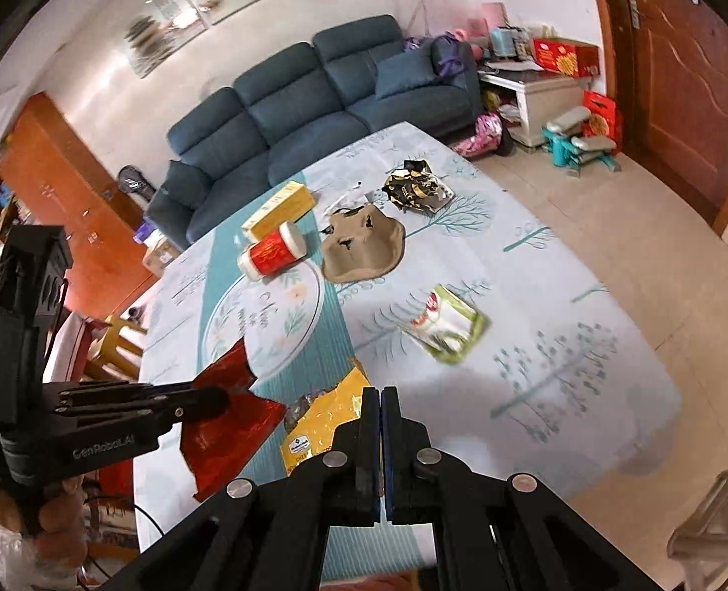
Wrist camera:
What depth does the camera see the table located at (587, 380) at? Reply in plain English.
The z-distance from the camera to the table located at (587, 380) is 18.5 cm.
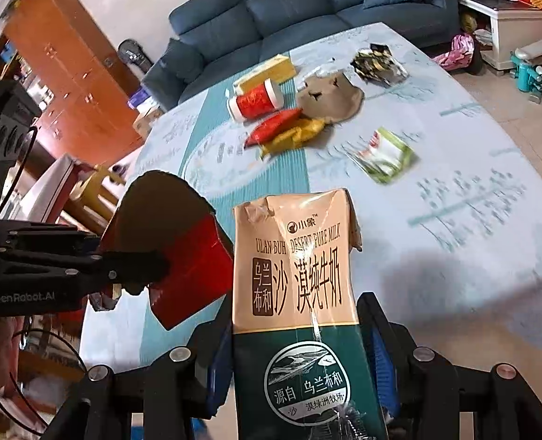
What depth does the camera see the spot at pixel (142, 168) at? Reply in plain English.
The z-distance from the camera to the spot at pixel (142, 168) is 58.3 cm.
